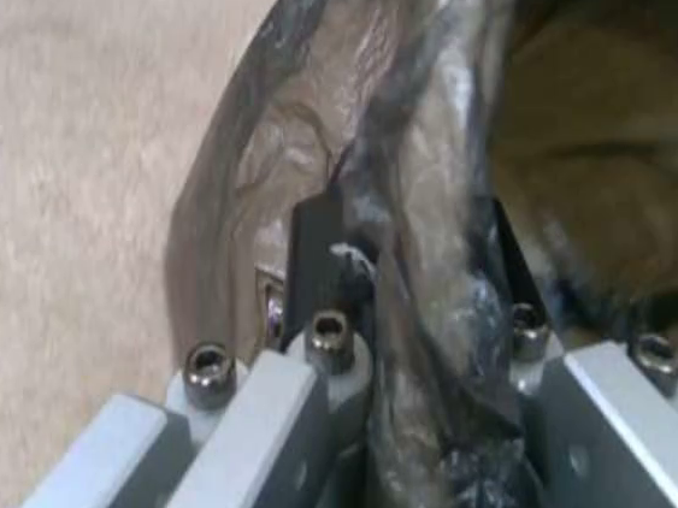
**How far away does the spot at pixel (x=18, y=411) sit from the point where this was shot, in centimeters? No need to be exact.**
34 centimeters

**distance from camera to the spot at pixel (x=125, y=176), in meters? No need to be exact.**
0.41 meters

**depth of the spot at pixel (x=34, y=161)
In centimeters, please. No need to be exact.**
40 centimeters

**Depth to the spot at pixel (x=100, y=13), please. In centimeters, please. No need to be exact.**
47 centimeters

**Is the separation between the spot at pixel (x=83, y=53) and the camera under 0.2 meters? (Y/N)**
N

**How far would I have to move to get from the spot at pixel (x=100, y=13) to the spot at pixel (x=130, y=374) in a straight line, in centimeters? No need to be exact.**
24 centimeters

